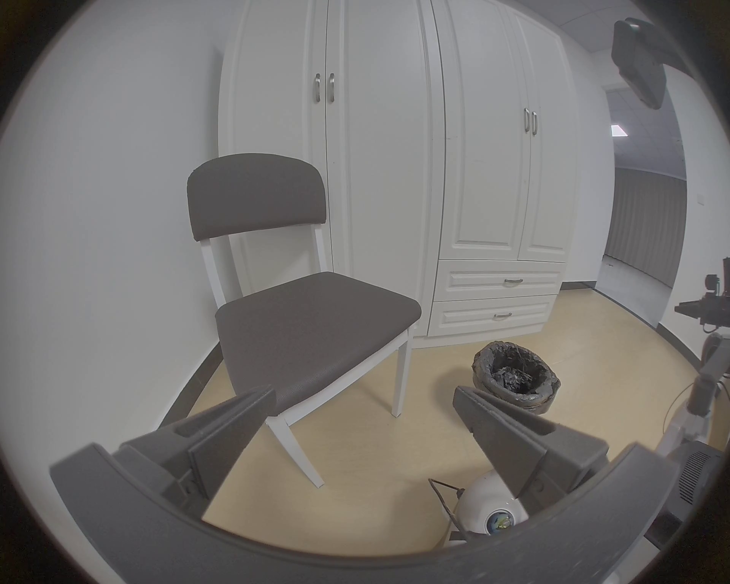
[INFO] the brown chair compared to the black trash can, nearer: the brown chair
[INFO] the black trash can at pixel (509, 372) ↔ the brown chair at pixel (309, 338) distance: 62.8 centimeters
